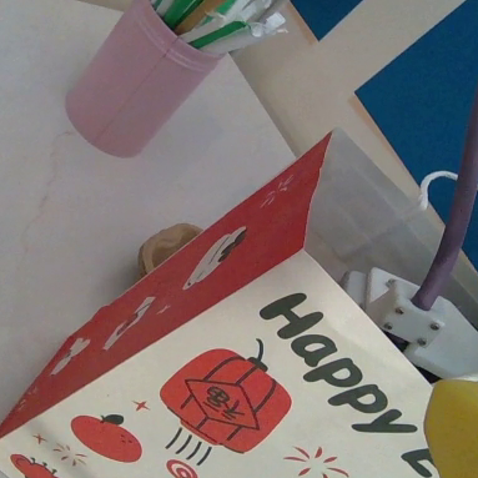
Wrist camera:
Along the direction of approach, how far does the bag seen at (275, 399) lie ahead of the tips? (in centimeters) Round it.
7 centimeters

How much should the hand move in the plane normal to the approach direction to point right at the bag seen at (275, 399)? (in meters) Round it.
0.04 meters to the right, 0.07 meters down

